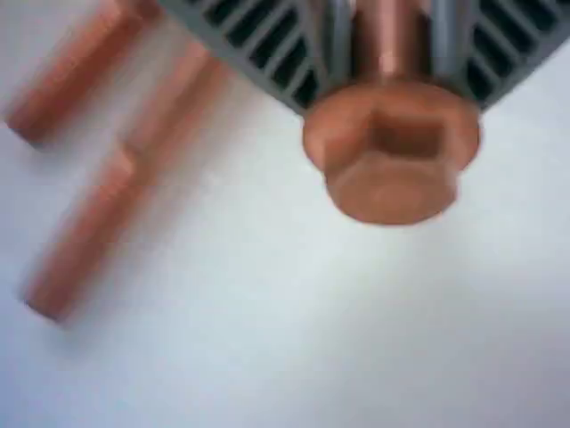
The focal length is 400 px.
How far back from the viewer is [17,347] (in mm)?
174

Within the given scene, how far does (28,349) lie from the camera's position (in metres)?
0.17

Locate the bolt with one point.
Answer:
(391,152)
